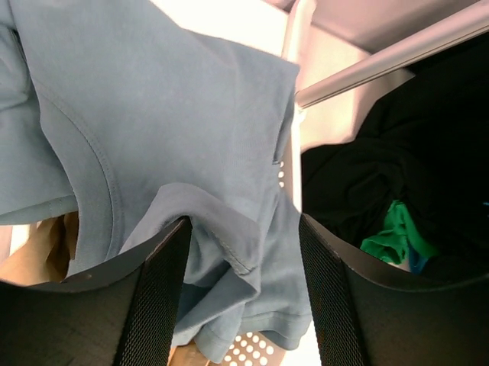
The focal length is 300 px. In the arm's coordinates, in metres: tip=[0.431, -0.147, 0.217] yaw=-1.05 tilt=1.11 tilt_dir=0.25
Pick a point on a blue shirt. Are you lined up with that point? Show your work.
Blue shirt: at (176, 114)
Going straight down, the gripper lands at: (231, 218)
Error right in the picture ≈ -0.014 m
Error up in the picture ≈ 0.082 m
Picture right, in the arm's axes = (cos(yaw), sin(yaw)) = (cos(-1.05), sin(-1.05)) = (0.498, -0.867)
Picture up, in the arm's axes = (-sin(yaw), cos(yaw)) = (0.867, 0.498)
Move = error right × picture right + error up × picture up = -0.014 × (0.498, -0.867) + 0.082 × (0.867, 0.498) = (0.064, 0.053) m
Goal = tip + move = (0.431, -0.147) + (0.064, 0.053) = (0.495, -0.094) m
Length of the move = √(0.064² + 0.053²) = 0.083 m
Lined up (within 0.02 m)? 0.083 ≥ 0.02, so no
